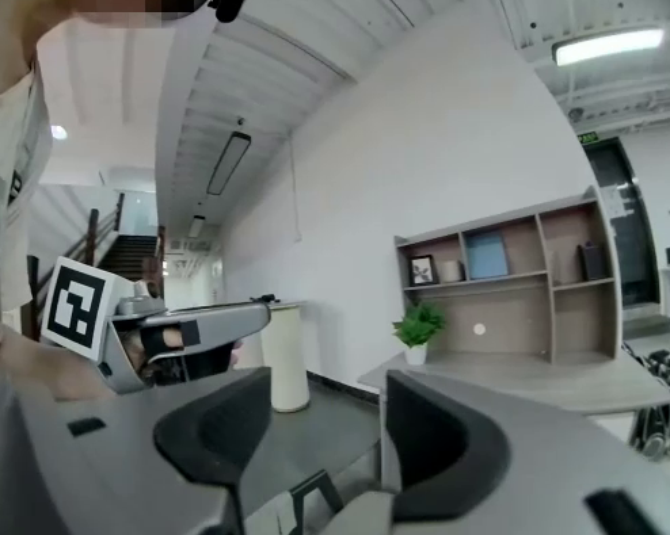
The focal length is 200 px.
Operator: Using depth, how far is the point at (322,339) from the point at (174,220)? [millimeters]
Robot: The distance is about 4155 millimeters.
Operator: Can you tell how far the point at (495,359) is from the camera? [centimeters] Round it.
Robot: 68 centimeters or so.
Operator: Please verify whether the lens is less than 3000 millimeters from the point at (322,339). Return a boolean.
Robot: True
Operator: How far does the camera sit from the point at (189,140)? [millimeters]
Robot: The point at (189,140) sits about 1796 millimeters away.
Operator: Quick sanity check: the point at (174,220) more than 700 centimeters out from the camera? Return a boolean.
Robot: False
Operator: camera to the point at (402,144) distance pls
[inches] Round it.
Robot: The camera is 43 inches from the point at (402,144).
